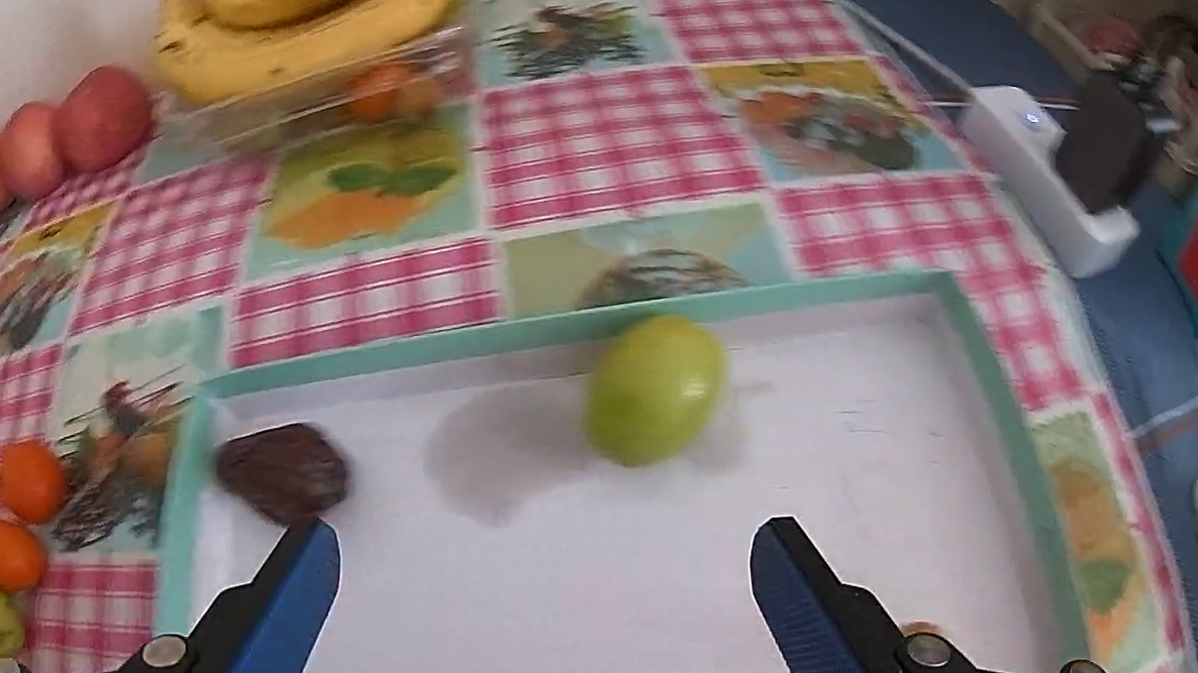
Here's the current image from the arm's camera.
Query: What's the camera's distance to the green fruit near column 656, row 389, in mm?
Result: 182 millimeters.
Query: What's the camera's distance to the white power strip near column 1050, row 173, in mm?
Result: 223 millimeters.
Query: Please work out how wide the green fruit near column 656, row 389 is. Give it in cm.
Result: 3.9 centimeters.
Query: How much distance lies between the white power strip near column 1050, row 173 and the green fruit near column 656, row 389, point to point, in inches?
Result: 9.8 inches.
